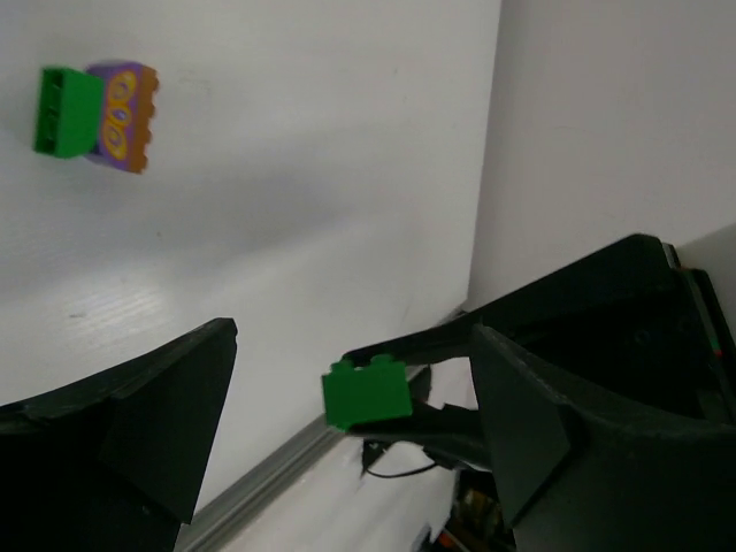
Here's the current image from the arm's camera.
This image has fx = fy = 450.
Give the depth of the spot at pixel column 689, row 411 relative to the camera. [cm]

14.0 centimetres

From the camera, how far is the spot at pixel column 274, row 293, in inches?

17.6 inches

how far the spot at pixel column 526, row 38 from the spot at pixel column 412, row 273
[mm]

424 millimetres

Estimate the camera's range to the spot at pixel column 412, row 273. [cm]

67.5 centimetres

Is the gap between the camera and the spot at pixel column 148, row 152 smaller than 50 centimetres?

Yes

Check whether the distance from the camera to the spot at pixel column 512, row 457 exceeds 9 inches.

No

